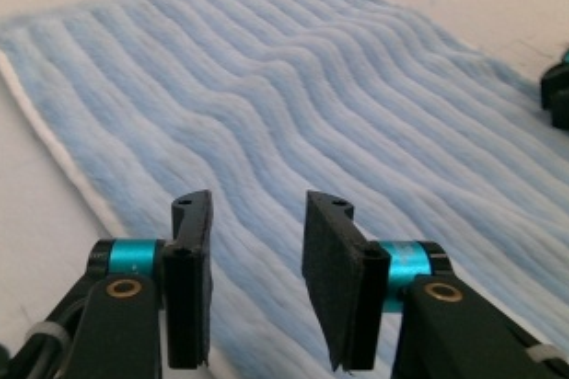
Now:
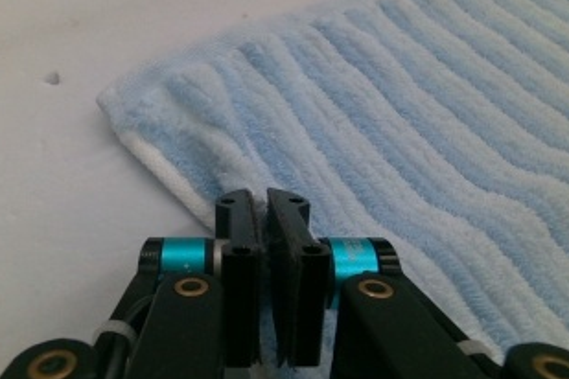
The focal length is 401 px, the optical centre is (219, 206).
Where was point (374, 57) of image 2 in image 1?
[184, 16]
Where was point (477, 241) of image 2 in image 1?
[224, 105]
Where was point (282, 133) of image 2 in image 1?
[110, 52]
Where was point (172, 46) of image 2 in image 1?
[41, 5]
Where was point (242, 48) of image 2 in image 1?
[91, 8]
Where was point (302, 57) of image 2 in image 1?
[133, 14]
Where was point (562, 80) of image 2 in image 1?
[307, 32]
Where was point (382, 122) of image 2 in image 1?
[179, 49]
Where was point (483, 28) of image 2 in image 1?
[265, 4]
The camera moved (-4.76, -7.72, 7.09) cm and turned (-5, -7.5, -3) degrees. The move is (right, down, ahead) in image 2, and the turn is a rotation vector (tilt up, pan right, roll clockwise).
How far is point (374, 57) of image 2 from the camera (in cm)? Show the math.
In image 1: (184, 16)
Lens distortion: small
Corrected for the turn = (184, 16) rotated by (5, 7.5, 3) degrees = (248, -29)
Shift in x = 248 − 374 = -126 px
Pixels from centre = 248 − 219 = 29 px
Depth = (focal length × move right − pixels from centre × move ahead) ÷ shift = (401 × (-4.76) − 29 × 7.09) ÷ (-126) = (-1908.76 − 205.61) ÷ (-126) = -2114.37 ÷ (-126) = 16.8 cm
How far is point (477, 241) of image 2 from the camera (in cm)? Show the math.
In image 1: (224, 105)
Lens distortion: small
Corrected for the turn = (224, 105) rotated by (5, 7.5, 3) degrees = (284, 67)
Shift in x = 284 − 477 = -193 px
Pixels from centre = 284 − 219 = 65 px
Depth = (focal length × move right − pixels from centre × move ahead) ÷ shift = (401 × (-4.76) − 65 × 7.09) ÷ (-193) = (-1908.76 − 460.85) ÷ (-193) = -2369.61 ÷ (-193) = 12.3 cm
